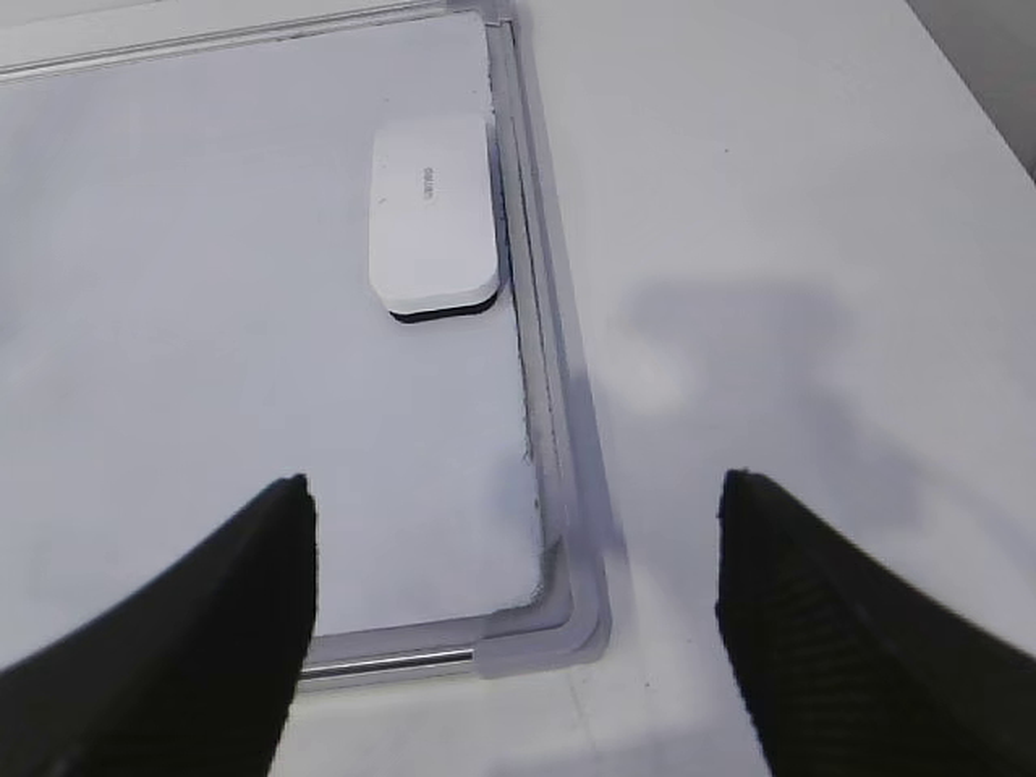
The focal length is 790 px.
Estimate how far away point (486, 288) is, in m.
0.362
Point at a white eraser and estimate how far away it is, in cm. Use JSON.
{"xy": [433, 225], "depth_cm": 38.5}
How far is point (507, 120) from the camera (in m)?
0.453
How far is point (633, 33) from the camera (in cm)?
49.1
